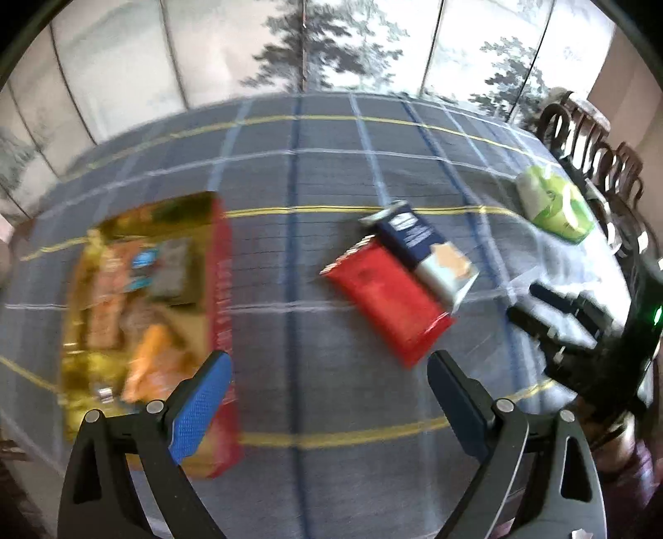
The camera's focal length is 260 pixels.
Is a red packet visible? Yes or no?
yes
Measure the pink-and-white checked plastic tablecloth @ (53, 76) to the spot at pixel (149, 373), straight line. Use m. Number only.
no pink-and-white checked plastic tablecloth visible
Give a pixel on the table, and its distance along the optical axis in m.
(331, 165), 0.296 m
